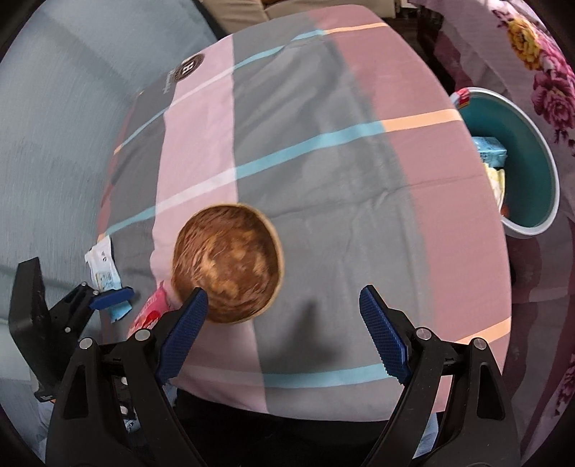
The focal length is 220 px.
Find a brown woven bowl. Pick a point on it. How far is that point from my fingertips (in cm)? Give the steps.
Where the fingertips would meet: at (285, 293), depth ~ 12.9 cm
Brown woven bowl: at (228, 252), depth ~ 20.3 cm
Forward = object depth - fingertip depth = 20.3 - 12.9 = 7.4 cm
Right of the fingertips ~ -5.3 cm
Down from the fingertips ~ -1.8 cm
Straight-line distance = sqrt(forward**2 + right**2 + down**2) = sqrt(7.4**2 + (-5.3)**2 + (-1.8)**2) = 9.3 cm
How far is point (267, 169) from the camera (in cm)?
21.2
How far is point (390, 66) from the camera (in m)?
0.186
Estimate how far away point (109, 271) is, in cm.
26.7
